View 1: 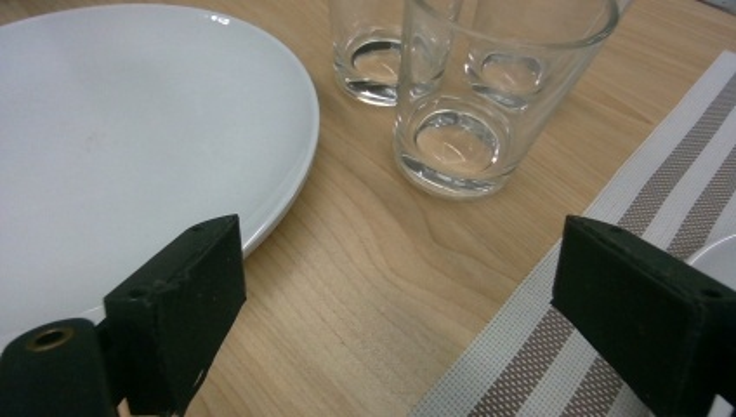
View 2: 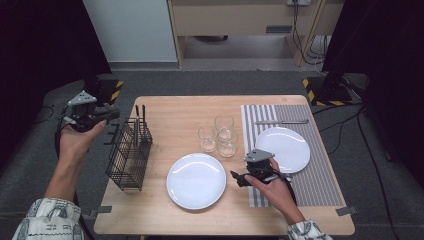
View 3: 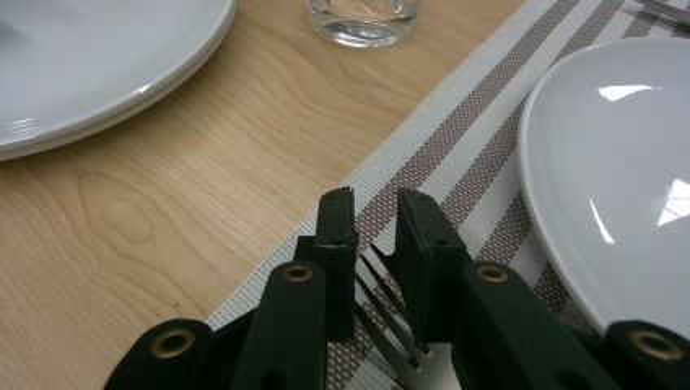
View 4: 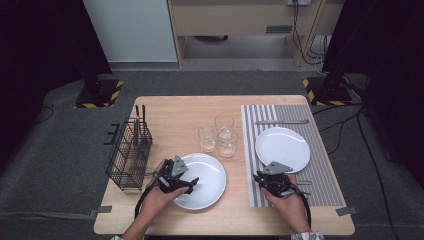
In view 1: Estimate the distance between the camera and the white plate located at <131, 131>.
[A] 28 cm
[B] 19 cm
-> B
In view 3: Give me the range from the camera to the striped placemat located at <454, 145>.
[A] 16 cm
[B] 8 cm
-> A
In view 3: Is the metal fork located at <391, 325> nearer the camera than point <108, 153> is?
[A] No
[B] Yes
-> B
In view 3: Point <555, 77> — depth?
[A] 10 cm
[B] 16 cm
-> B
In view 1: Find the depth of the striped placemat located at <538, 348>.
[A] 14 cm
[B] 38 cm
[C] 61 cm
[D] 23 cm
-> A
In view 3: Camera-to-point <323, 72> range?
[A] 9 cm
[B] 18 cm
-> B
